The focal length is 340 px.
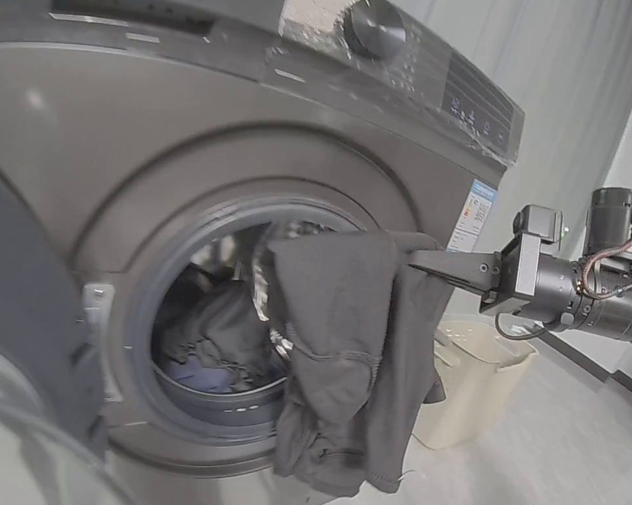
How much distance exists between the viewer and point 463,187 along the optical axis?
434 millimetres

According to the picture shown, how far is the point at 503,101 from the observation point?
16.21 inches

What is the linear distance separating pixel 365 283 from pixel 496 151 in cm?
31.2

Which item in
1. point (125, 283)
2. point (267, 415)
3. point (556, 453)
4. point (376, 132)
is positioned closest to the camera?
point (125, 283)

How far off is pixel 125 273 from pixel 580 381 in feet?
7.962

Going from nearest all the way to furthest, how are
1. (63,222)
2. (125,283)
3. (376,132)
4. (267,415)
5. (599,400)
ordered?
(63,222) → (125,283) → (376,132) → (267,415) → (599,400)

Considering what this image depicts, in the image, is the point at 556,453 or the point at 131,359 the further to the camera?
the point at 556,453

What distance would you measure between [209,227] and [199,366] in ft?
0.912

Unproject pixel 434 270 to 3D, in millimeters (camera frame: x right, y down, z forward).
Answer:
(95, 12, 264)

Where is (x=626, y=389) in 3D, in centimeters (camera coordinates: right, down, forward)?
(235.2, 89.6, 176.2)

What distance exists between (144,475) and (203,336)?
23.7 centimetres

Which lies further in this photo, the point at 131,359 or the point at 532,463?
the point at 532,463

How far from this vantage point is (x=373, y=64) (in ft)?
1.001

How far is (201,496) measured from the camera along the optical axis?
15.74 inches

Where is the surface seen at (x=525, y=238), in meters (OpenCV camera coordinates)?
(0.155, -0.018, 0.230)

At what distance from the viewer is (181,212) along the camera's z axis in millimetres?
294

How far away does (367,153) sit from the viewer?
35.3cm

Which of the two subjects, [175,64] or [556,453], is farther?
[556,453]

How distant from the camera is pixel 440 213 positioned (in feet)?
1.424

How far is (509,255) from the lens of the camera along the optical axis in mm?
246

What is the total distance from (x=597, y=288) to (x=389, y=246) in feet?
0.563

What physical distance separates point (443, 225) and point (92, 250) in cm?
39.9

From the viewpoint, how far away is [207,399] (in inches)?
17.27
